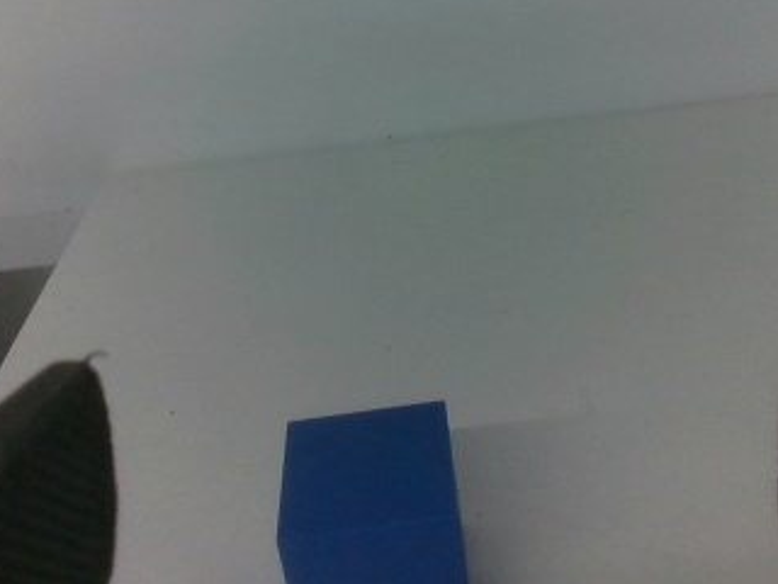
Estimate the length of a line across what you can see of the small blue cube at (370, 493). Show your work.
Real size ≈ 5.1 cm
Edge pixels: (280, 493), (458, 493)
Size in pixels = 458 - 280 = 178 px
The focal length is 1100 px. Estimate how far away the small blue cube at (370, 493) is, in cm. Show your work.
Depth = focal length × real size / size in pixels = 1100 × 5.1 / 178 = 31.5 cm
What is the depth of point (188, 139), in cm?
64.9
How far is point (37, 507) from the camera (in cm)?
9.6
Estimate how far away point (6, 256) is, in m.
0.675
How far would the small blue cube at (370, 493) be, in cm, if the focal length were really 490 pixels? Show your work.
Depth = focal length × real size / size in pixels = 490 × 5.1 / 178 = 14.0 cm
